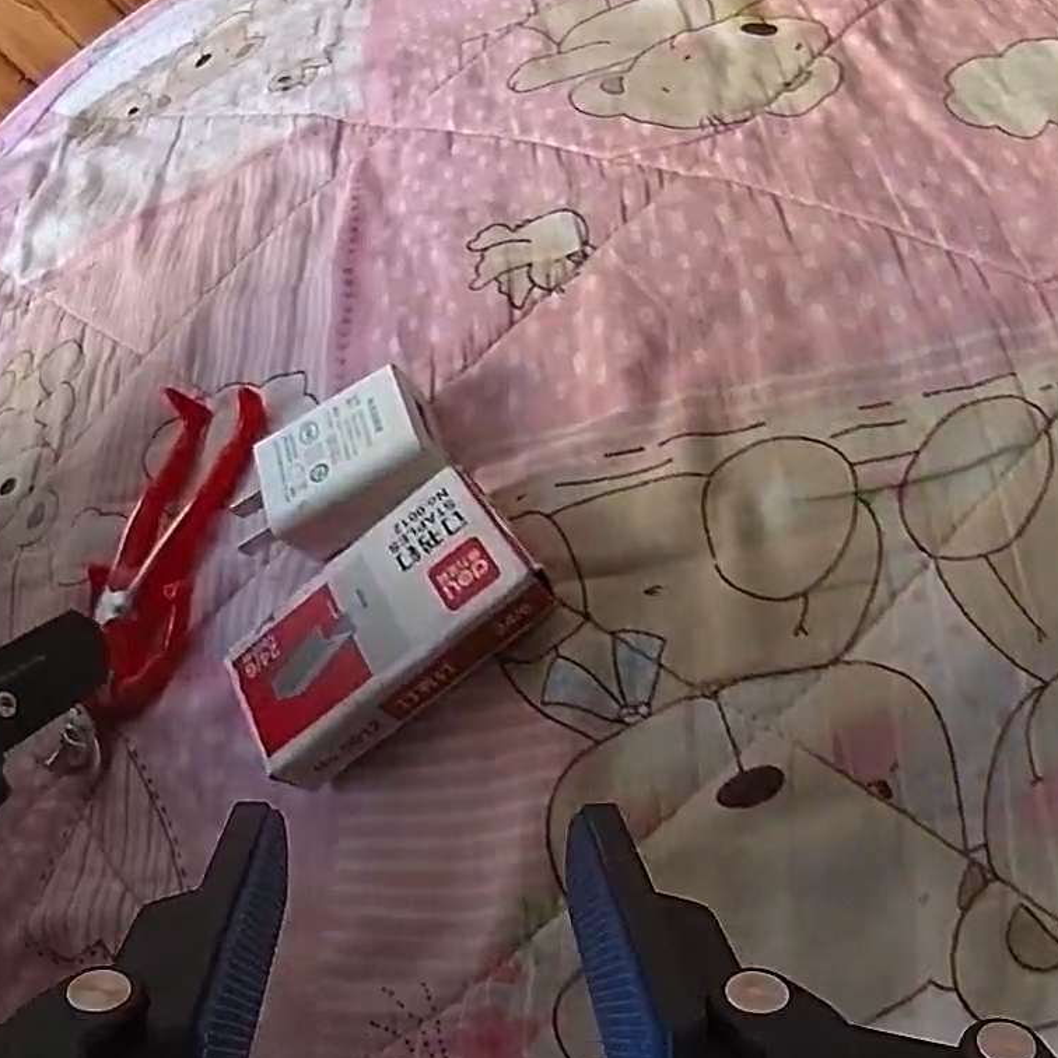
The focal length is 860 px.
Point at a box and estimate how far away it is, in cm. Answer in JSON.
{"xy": [440, 582], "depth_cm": 17.5}
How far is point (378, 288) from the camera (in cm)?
24.4
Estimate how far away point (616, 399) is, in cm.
18.7
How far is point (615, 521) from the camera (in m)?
0.178
